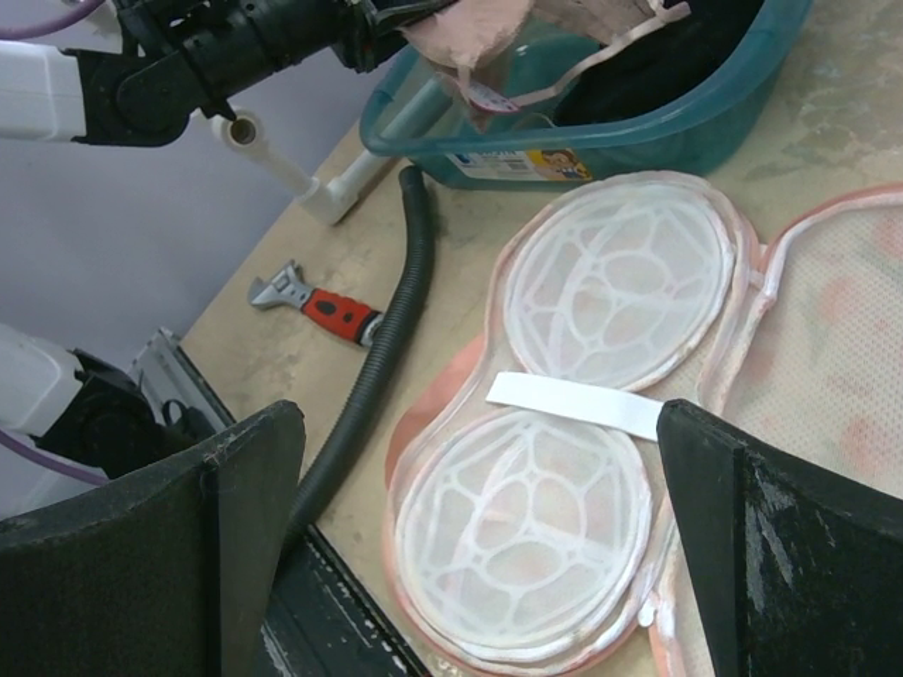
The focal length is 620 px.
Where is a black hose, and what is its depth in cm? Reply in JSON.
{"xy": [332, 466], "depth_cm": 44.9}
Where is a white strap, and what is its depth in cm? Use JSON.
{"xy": [597, 405], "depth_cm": 35.6}
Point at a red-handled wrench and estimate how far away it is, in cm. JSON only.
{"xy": [344, 316], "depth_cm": 54.0}
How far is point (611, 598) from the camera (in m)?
0.29
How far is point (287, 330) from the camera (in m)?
0.61
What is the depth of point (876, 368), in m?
0.30
